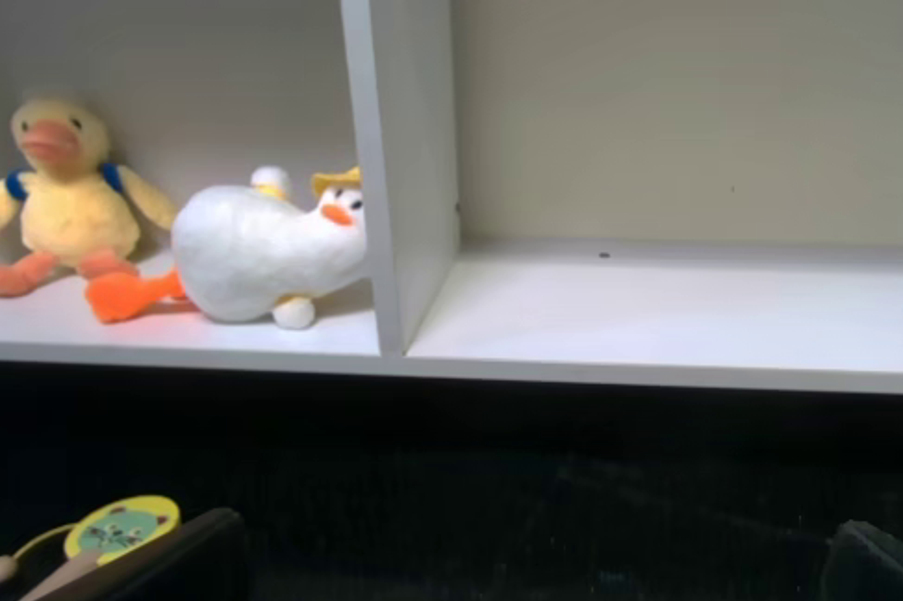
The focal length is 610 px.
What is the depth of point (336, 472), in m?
0.375
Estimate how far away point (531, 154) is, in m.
0.470
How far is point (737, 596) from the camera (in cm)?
29.2
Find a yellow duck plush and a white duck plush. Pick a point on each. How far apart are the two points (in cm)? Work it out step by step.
Yellow duck plush: at (82, 232), depth: about 38.9 cm
White duck plush: at (267, 256), depth: about 34.0 cm
Offset across the image: about 14.4 cm
Depth offset = 38.9 - 34.0 = 4.9 cm
Total distance = sqrt(offset across the image^2 + depth offset^2) = sqrt(14.4^2 + 4.9^2) = 15.2 cm
